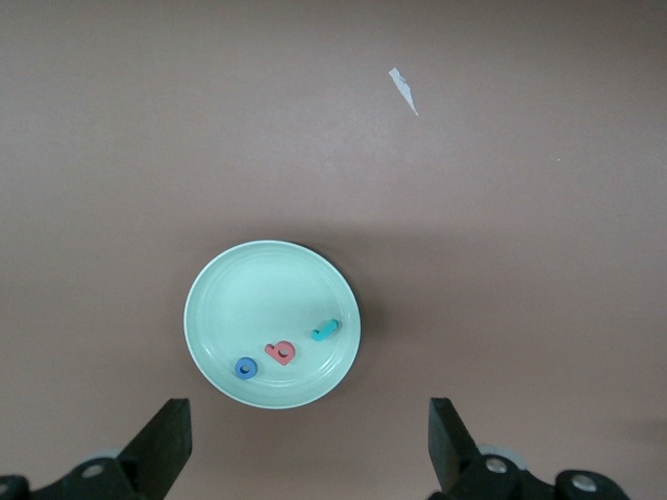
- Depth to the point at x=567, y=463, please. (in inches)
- 19.4 inches.
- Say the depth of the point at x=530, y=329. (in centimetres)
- 46.5 centimetres.
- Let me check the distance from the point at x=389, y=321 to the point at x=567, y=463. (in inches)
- 11.3 inches.
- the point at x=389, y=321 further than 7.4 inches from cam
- Yes.
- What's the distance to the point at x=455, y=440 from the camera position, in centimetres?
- 11.8 centimetres.
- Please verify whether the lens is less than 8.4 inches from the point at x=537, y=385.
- No.
